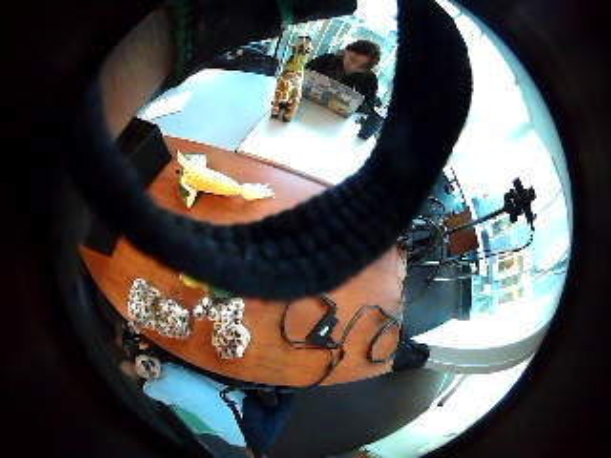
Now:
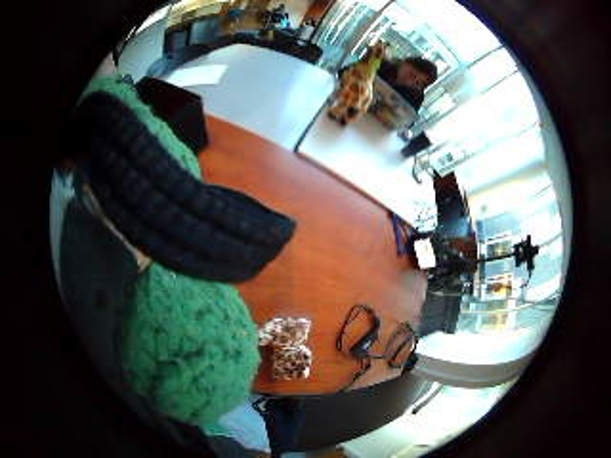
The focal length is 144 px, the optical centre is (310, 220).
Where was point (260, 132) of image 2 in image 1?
[210, 143]
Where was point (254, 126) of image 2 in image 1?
[206, 140]
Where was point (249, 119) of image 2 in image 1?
[202, 135]
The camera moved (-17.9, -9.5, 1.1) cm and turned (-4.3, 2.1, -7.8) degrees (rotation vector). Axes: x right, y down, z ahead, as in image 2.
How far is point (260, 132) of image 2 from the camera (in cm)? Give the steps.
Same point in image 1: (210, 143)
Lens distortion: too large to triangulate
Depth ≈ 34.4 cm
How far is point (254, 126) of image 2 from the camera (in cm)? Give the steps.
Same point in image 1: (206, 140)
Lens distortion: too large to triangulate
Depth ≈ 34.1 cm
